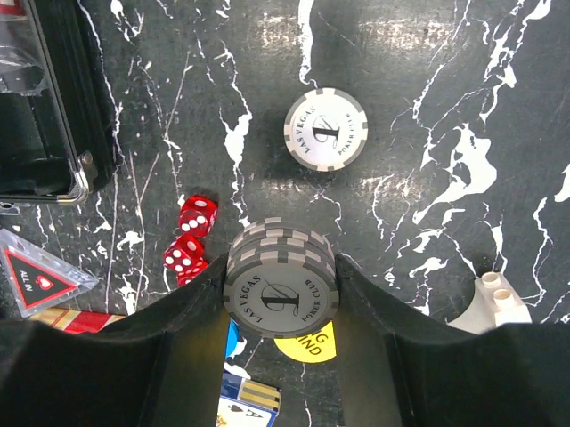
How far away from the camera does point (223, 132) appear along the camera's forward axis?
0.622 ft

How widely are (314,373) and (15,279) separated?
0.226 metres

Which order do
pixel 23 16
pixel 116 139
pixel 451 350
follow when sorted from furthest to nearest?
1. pixel 116 139
2. pixel 23 16
3. pixel 451 350

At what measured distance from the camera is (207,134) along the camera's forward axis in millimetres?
191

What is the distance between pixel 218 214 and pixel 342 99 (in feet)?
0.328

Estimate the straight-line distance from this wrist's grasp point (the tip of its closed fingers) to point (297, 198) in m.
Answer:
0.062

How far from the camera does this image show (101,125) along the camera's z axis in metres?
0.186

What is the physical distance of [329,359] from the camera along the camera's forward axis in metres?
0.256

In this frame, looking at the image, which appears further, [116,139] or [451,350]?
[116,139]

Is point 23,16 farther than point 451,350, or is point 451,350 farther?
point 23,16

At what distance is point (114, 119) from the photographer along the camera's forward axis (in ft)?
0.634

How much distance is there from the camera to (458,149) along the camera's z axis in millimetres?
180

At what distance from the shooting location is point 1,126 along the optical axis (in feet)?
0.605

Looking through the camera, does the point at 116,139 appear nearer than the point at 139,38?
No

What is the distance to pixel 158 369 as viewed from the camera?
61 mm

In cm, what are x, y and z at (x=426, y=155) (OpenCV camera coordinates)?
(7.4, -3.3, 18.3)

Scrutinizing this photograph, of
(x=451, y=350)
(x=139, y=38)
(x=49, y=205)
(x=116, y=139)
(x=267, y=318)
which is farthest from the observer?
(x=49, y=205)

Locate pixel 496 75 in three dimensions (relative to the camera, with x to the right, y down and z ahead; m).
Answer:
(0.100, -0.067, 0.163)

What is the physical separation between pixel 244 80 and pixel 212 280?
11.2 cm

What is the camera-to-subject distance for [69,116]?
0.527 feet

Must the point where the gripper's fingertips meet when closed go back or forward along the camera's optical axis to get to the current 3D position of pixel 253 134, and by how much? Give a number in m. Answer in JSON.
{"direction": "forward", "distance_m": 0.040}

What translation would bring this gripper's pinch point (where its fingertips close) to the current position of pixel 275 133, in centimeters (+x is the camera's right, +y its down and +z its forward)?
(-0.4, -6.4, 3.8)

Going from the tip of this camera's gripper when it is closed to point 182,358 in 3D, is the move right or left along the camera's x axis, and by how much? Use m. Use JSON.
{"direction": "left", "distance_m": 0.020}

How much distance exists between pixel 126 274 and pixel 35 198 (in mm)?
81

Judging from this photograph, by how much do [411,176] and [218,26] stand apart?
12.5 cm

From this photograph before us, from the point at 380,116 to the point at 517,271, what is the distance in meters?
0.127

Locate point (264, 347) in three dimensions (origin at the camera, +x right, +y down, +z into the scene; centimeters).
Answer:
(-1.6, 9.6, 25.8)
